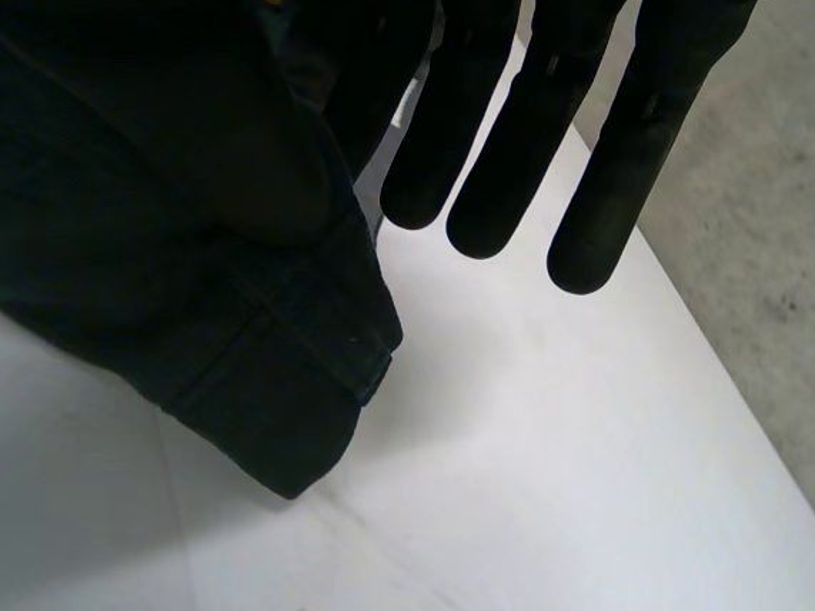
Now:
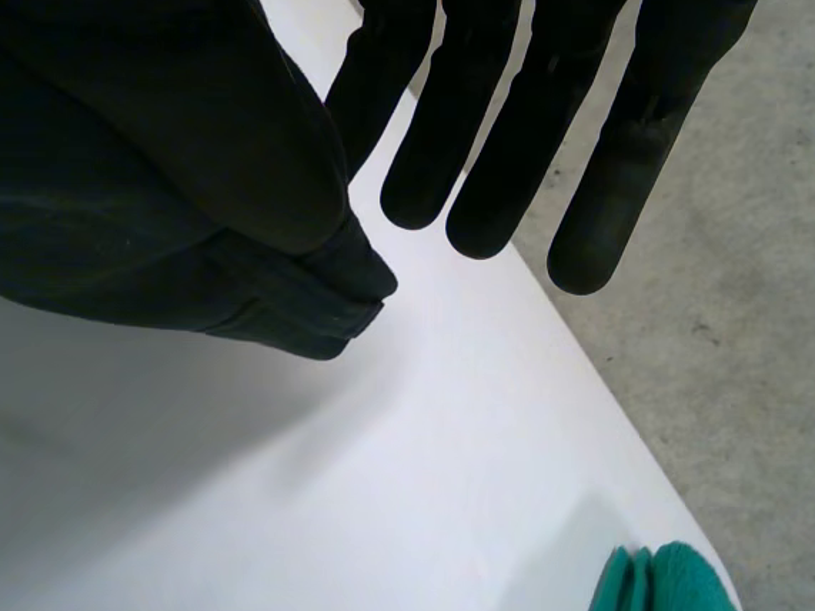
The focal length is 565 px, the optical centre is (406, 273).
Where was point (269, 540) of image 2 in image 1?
out of view
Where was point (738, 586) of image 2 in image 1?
out of view
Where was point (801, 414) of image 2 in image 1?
out of view
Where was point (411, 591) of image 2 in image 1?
out of view
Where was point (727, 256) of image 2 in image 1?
out of view
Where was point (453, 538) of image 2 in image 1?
out of view
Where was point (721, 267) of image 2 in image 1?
out of view
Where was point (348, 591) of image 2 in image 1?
out of view
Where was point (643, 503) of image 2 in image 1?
out of view
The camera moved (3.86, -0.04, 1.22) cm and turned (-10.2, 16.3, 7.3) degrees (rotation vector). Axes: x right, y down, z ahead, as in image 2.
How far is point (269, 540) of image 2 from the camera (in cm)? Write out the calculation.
In image 1: out of view, so can't triangulate
Estimated depth ≈ 17.2 cm
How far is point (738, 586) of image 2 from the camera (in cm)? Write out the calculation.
In image 1: out of view, so can't triangulate
Estimated depth ≈ 55.2 cm
